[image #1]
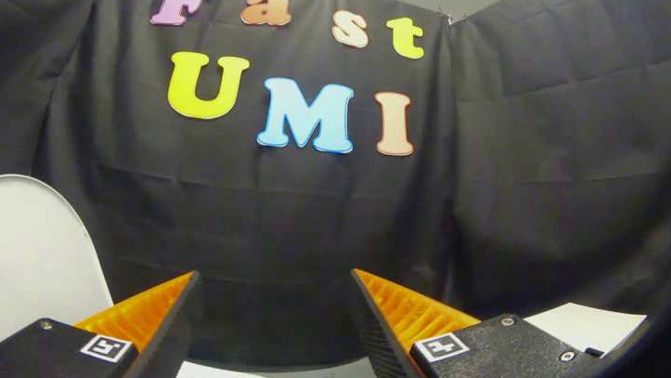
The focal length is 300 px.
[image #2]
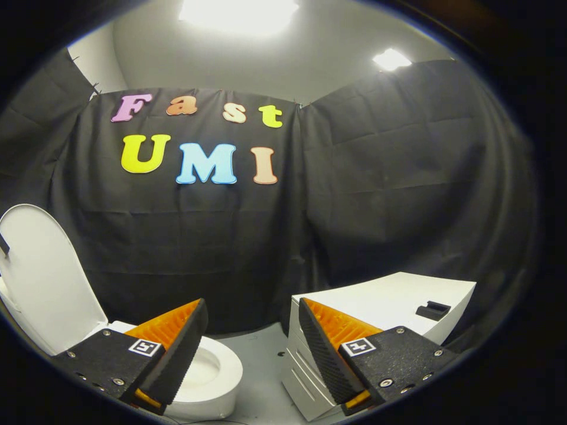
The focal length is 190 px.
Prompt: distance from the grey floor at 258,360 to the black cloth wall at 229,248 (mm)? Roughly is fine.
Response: About 783 mm.

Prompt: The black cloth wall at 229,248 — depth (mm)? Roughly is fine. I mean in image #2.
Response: About 1078 mm.

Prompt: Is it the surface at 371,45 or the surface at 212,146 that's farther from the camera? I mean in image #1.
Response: The surface at 371,45.

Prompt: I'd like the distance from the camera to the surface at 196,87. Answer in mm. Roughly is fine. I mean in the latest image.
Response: About 1127 mm.

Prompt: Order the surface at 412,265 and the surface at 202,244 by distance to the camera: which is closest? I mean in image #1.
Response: The surface at 202,244.

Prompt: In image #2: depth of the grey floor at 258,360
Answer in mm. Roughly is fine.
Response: About 739 mm.

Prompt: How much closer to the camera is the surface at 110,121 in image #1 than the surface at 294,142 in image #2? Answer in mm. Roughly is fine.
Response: 499 mm.

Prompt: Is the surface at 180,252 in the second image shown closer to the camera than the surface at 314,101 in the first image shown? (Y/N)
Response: Y.

